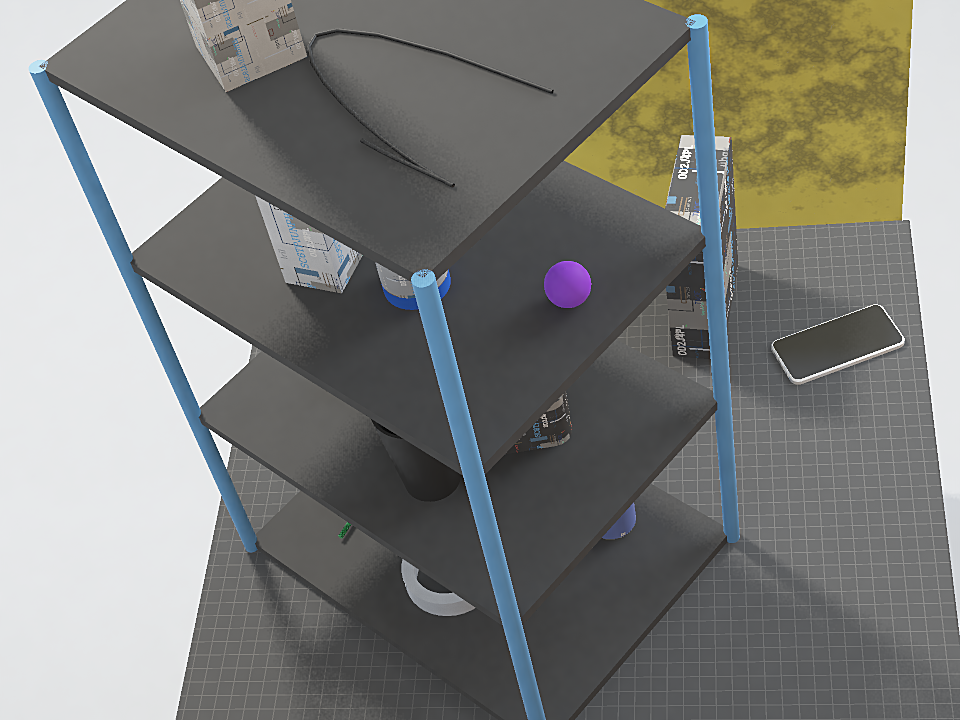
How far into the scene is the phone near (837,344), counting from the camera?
The z-distance from the camera to the phone near (837,344) is 1.99 metres.
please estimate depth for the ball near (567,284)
The camera depth at the ball near (567,284) is 1.43 metres.
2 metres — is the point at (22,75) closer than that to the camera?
Nope
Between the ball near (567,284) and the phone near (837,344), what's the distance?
The distance separating the ball near (567,284) and the phone near (837,344) is roughly 0.65 metres.
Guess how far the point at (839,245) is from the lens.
The point at (839,245) is at a depth of 2.10 metres.
